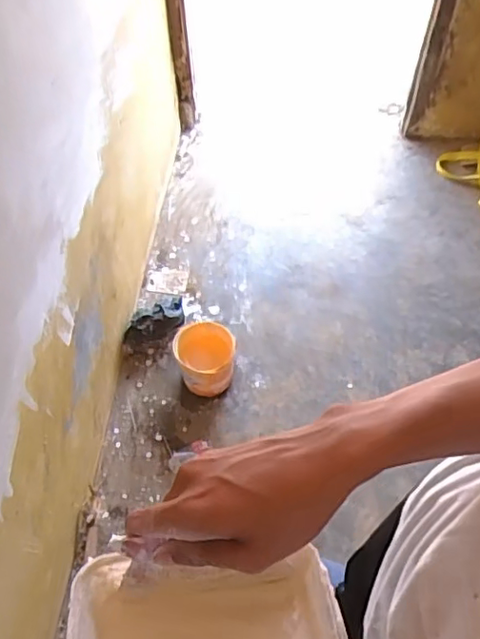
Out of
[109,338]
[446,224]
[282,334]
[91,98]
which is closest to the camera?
[91,98]

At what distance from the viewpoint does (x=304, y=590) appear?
40.5 centimetres

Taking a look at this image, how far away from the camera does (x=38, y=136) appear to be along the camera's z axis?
1019mm

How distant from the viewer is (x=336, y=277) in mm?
1801

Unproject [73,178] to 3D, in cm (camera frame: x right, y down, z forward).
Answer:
(-33.3, -28.2, 117.3)

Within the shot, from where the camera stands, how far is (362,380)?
5.587ft

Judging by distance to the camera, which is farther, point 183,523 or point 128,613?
point 128,613

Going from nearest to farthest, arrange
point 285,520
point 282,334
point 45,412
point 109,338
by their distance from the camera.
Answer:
point 285,520, point 45,412, point 109,338, point 282,334

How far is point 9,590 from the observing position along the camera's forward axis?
3.339ft

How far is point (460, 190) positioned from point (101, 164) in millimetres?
1155

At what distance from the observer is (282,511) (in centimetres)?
32.5

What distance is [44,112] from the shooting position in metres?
1.029

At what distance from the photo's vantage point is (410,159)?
2.033 meters

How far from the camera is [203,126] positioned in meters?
2.059

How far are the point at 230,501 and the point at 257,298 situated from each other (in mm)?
1413

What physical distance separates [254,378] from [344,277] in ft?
1.460

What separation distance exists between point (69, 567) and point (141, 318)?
0.656m

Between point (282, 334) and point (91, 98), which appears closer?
point (91, 98)

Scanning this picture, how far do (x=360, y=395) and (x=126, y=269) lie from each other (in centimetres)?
74.5

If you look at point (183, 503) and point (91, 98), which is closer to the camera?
point (183, 503)

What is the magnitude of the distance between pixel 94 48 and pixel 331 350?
3.203ft

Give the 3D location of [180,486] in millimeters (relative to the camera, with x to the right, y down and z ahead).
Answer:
(-36, 101, 346)

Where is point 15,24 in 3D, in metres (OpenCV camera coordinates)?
(-0.352, -0.462, 0.927)
